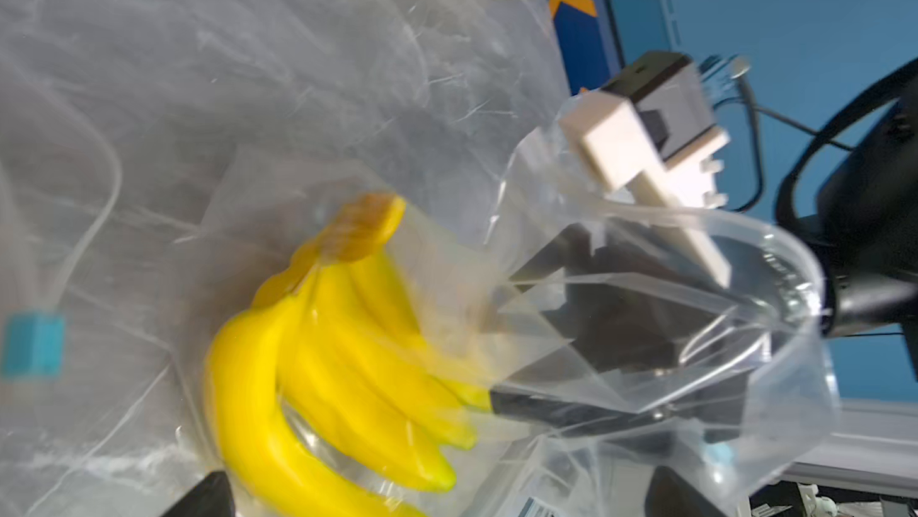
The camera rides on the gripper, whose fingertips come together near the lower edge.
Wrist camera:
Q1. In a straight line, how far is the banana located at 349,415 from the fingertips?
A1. around 14.5 centimetres

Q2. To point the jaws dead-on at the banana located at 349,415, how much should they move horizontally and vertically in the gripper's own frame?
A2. 5.0 centimetres left, 8.8 centimetres down

